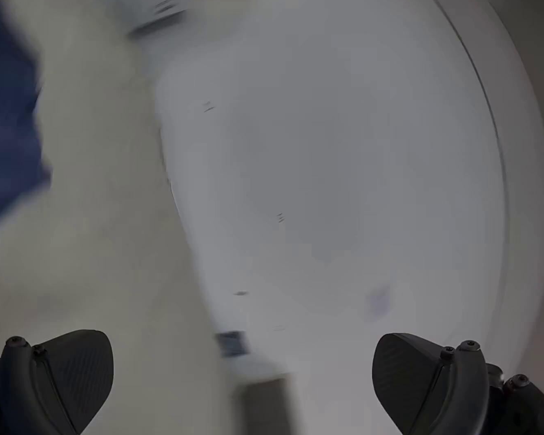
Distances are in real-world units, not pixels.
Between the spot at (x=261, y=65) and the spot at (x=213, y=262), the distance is 107.6 cm.
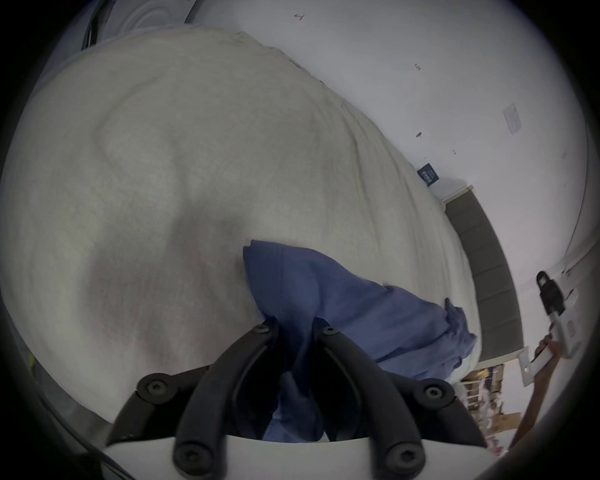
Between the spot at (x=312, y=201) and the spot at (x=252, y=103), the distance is 16.3 cm.
